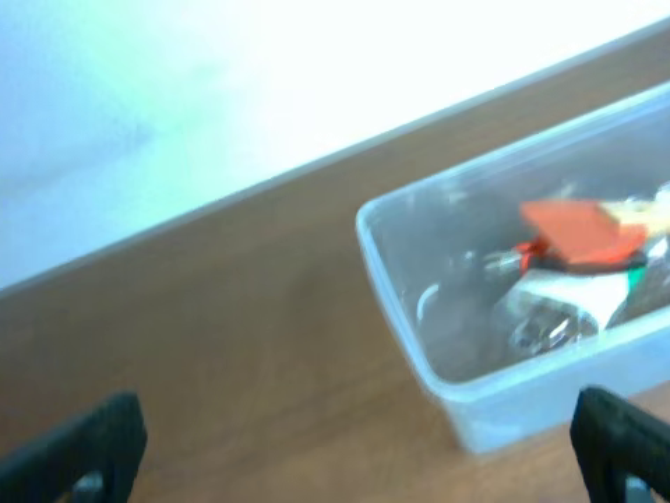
depth at point (x=166, y=74) = 57.5 cm.
depth at point (x=87, y=475) = 8.0 cm.
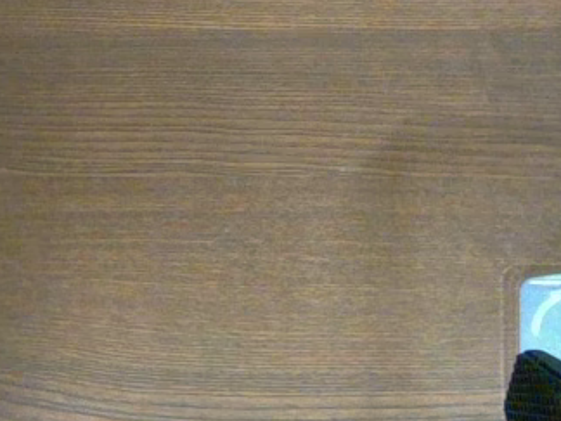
depth at point (x=383, y=416) = 36.5 cm.
depth at point (x=6, y=9) = 40.1 cm.
